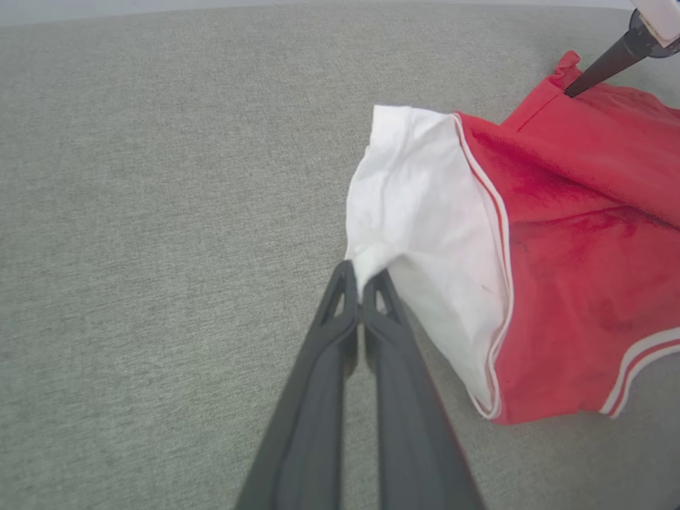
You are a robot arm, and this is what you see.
Depth-wise, of the garment at column 600, row 233 and the spot at column 225, row 97, the nearer is the garment at column 600, row 233.
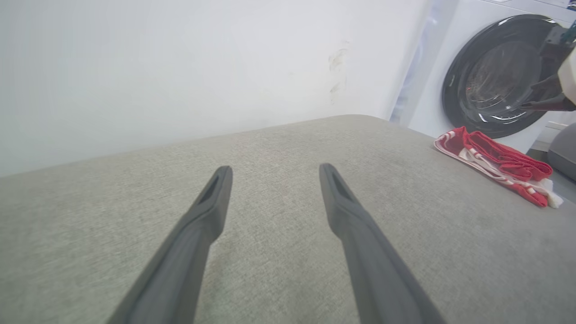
Depth-wise, of the washing machine at column 495, row 76 and the spot at column 464, row 241, the nearer is the spot at column 464, row 241.
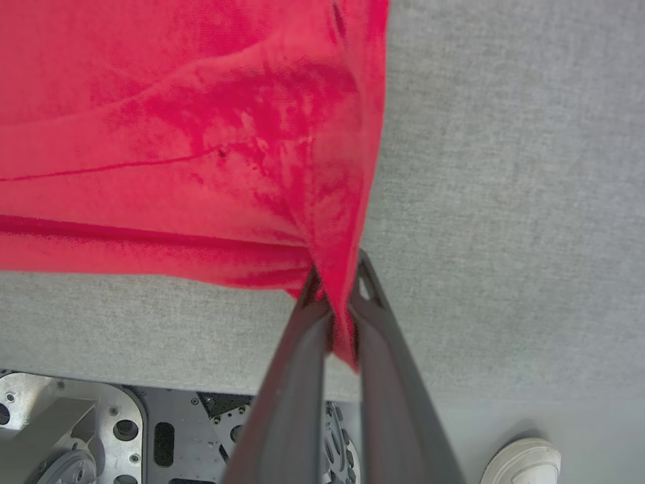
Depth-wise, of the spot at column 590, row 234 and the spot at column 70, row 37, the nearer is the spot at column 70, row 37.
